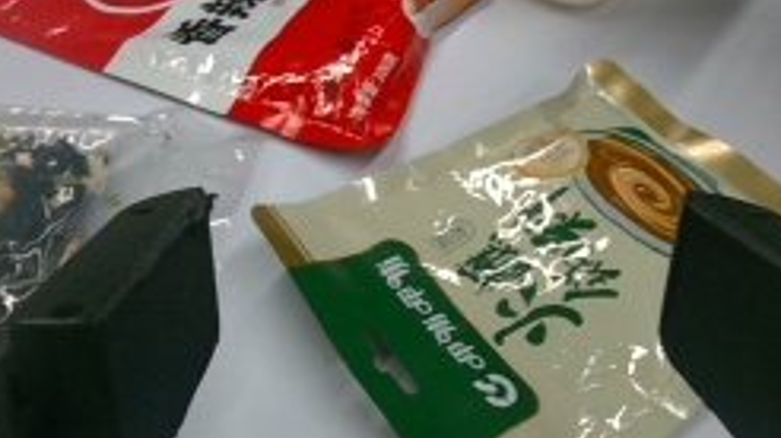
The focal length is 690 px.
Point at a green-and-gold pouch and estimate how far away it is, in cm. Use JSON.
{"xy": [506, 344], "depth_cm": 22.0}
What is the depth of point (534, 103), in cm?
28.2
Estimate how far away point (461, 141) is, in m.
0.270
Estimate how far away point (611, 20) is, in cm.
34.5
